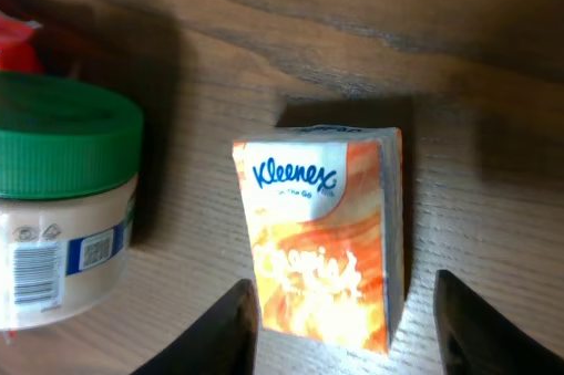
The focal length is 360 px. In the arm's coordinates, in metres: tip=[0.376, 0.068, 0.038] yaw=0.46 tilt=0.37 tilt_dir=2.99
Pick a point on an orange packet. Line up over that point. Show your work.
Orange packet: pixel (319, 172)
Spot straight below the gripper: (352, 277)
Offset right in the image ≈ -0.010 m
Offset up in the image ≈ 0.033 m
Image right, in the arm's axes = (cos(yaw), sin(yaw)) = (cos(0.46), sin(0.46)) = (0.896, 0.444)
Image up, in the arm's axes = (-sin(yaw), cos(yaw)) = (-0.444, 0.896)
Move = offset right × image right + offset up × image up = -0.010 × (0.896, 0.444) + 0.033 × (-0.444, 0.896) = (-0.024, 0.025) m
Target = tip + move = (0.376, 0.068) + (-0.024, 0.025) = (0.352, 0.093) m
Length of the move = √((-0.024)² + 0.025²) = 0.035 m
Lined up to begin with (within 0.02 m)? 0.035 ≥ 0.02, so no
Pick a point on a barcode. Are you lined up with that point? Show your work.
Barcode: pixel (98, 246)
Spot straight below the gripper: (352, 277)
Offset right in the image ≈ -0.102 m
Offset up in the image ≈ -0.003 m
Image right, in the arm's axes = (cos(yaw), sin(yaw)) = (cos(0.46), sin(0.46)) = (0.896, 0.444)
Image up, in the arm's axes = (-sin(yaw), cos(yaw)) = (-0.444, 0.896)
Move = offset right × image right + offset up × image up = -0.102 × (0.896, 0.444) + (-0.003) × (-0.444, 0.896) = (-0.090, -0.048) m
Target = tip + move = (0.376, 0.068) + (-0.090, -0.048) = (0.286, 0.020) m
Length of the move = √((-0.090)² + (-0.048)²) = 0.102 m
Lined up (within 0.02 m)? 0.102 ≥ 0.02, so no
